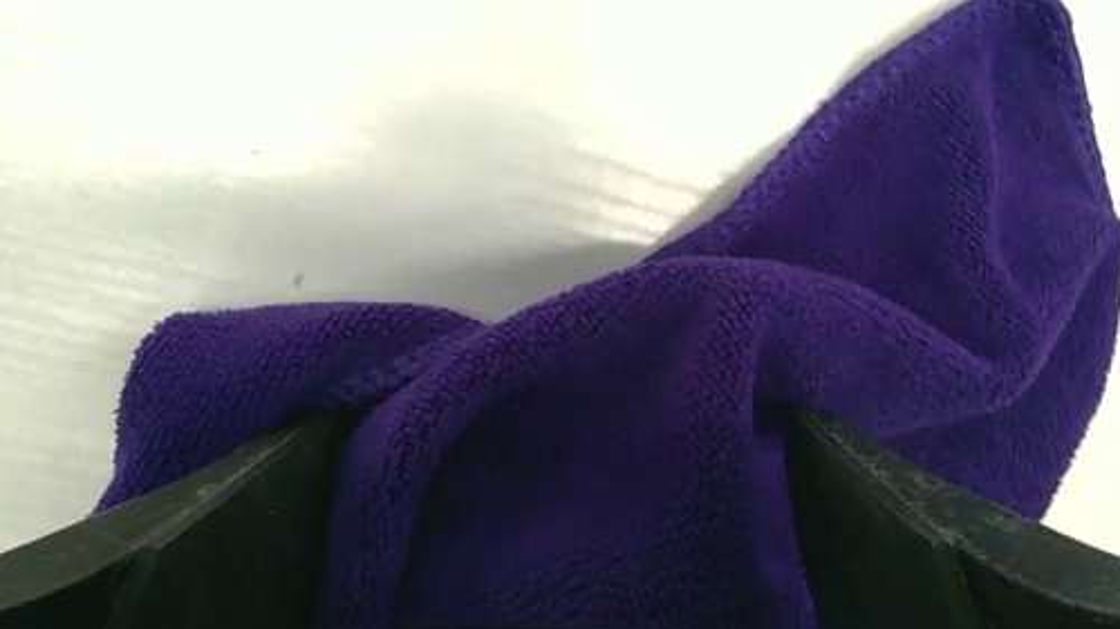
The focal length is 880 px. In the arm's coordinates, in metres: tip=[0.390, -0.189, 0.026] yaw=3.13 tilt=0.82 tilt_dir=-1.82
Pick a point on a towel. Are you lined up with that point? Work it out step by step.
Towel: pixel (614, 522)
Where the gripper would land if lowered straight down: (563, 428)
Gap right in the picture ≈ 0.005 m
Gap up in the picture ≈ -0.012 m
Picture right, in the arm's axes = (cos(yaw), sin(yaw)) = (cos(3.13), sin(3.13)) = (-1.000, 0.012)
Picture up, in the arm's axes = (-sin(yaw), cos(yaw)) = (-0.012, -1.000)
Move = gap right × picture right + gap up × picture up = 0.005 × (-1.000, 0.012) + (-0.012) × (-0.012, -1.000) = (-0.005, 0.012) m
Target = tip + move = (0.390, -0.189) + (-0.005, 0.012) = (0.385, -0.177) m
Distance to move = √((-0.005)² + 0.012²) = 0.013 m
Lined up (within 0.02 m)? 0.013 < 0.02, so yes
